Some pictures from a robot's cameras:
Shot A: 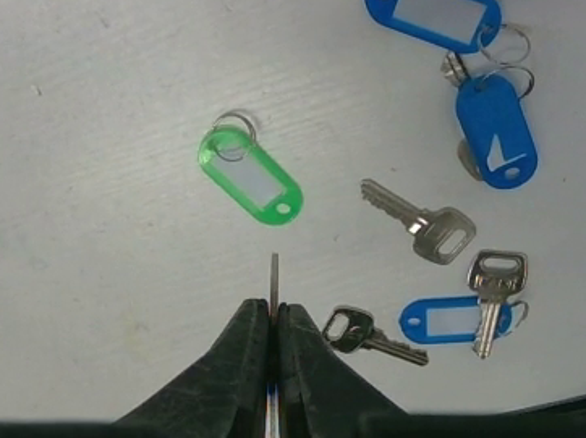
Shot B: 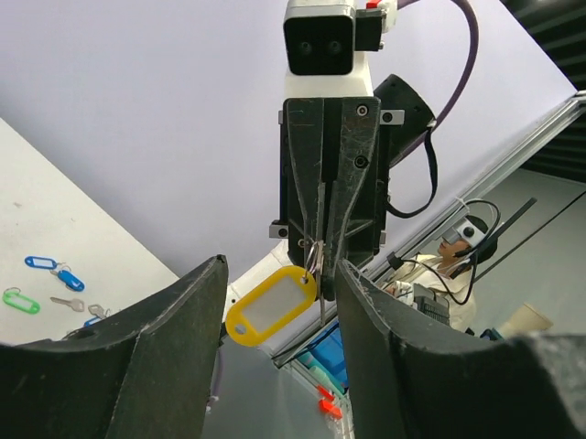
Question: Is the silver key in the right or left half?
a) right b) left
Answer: b

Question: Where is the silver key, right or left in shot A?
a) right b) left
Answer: a

